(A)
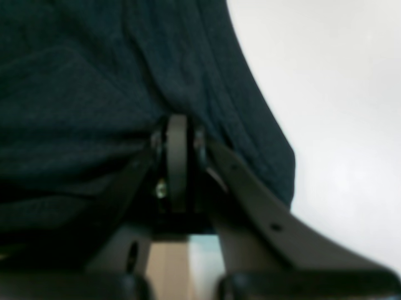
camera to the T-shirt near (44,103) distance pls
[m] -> approximately 0.117 m
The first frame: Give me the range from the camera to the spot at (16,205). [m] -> approximately 0.107 m
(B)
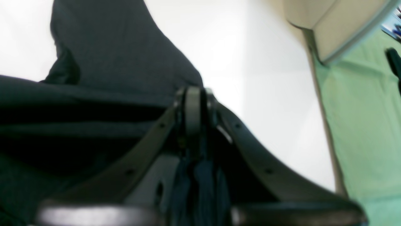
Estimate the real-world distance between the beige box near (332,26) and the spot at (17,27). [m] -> approximately 0.523 m
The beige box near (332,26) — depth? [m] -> approximately 0.313 m
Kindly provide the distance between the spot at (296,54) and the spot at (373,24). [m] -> approximately 0.113 m
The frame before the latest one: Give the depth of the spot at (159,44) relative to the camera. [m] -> approximately 0.127 m
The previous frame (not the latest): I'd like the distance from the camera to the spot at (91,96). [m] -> approximately 0.121 m
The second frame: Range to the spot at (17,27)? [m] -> approximately 0.251 m
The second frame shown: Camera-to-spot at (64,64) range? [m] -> approximately 0.213 m
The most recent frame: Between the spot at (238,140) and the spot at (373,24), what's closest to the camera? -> the spot at (238,140)
